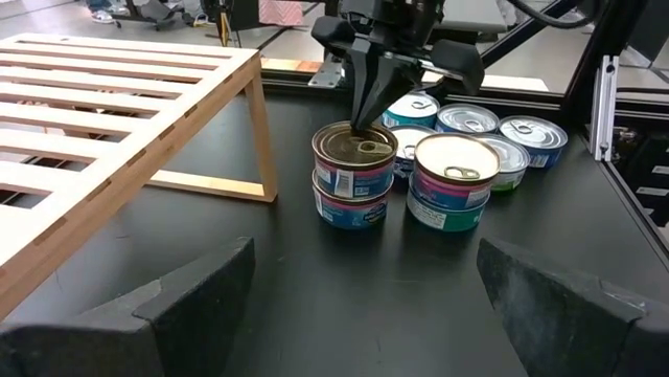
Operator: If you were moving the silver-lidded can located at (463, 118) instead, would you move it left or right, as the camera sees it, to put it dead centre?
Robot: Left.
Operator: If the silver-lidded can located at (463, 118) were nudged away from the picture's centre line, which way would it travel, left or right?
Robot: Right.
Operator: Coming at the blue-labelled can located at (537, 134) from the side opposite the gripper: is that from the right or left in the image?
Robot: Right.
